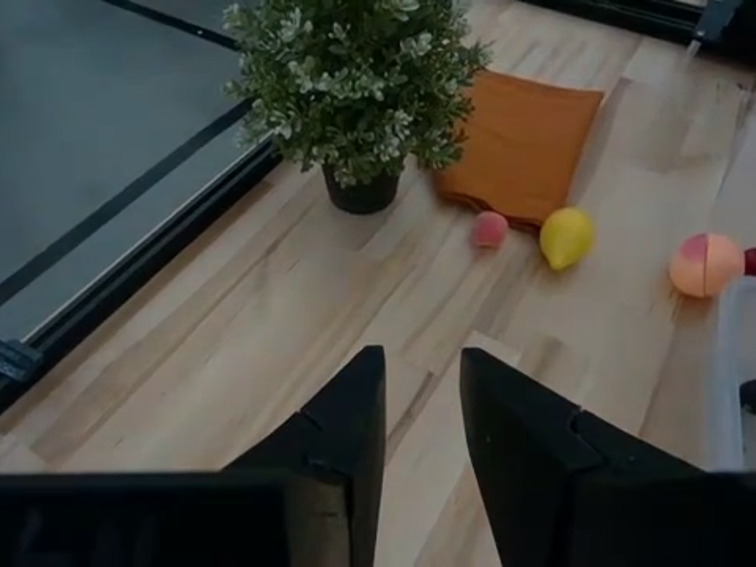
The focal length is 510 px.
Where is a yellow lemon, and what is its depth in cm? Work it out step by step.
Position in the image: (569, 230)
Endpoints: (540, 249), (591, 223)
Size in pixels = √((591 - 540)² + (249 - 223)²) = 57 px
Physical size ≈ 4.5 cm
Depth = focal length · physical size / size in pixels = 510 · 4.5 / 57 = 40.3 cm
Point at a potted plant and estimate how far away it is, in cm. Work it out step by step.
Position in the image: (359, 65)
Endpoints: (252, 107), (471, 107)
Size in pixels = 471 - 252 = 219 px
Physical size ≈ 15.2 cm
Depth = focal length · physical size / size in pixels = 510 · 15.2 / 219 = 35.4 cm
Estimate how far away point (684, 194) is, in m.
0.492
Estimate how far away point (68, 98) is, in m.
2.092
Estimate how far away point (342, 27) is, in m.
0.326
